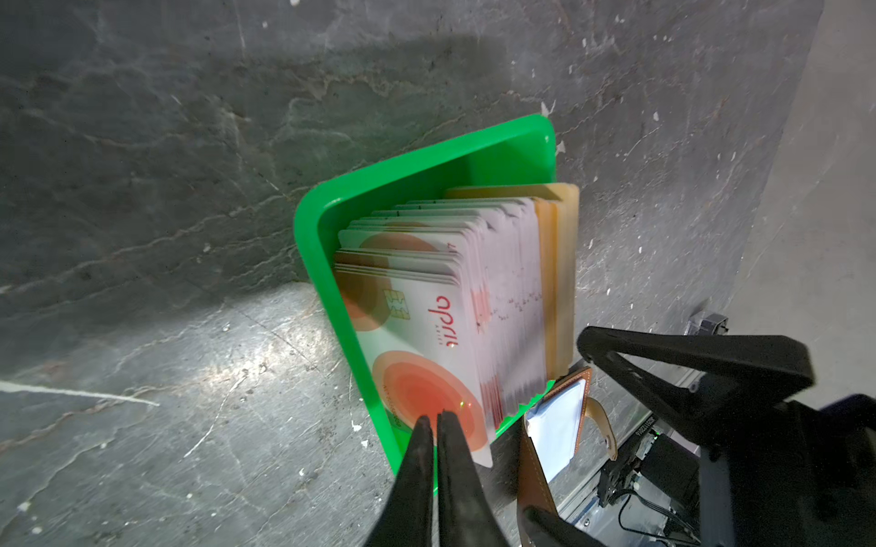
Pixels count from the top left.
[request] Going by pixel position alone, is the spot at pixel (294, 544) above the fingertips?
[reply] No.
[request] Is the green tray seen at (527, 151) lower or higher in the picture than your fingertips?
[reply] In the picture, the green tray seen at (527, 151) appears higher than the fingertips.
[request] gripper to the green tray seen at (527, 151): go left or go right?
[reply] The green tray seen at (527, 151)? right.
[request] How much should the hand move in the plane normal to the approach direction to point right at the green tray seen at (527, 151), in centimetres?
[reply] Shift 3.6 cm to the right and 7.0 cm up.
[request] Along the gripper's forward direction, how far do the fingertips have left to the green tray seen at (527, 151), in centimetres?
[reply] Close to 6.0 cm.
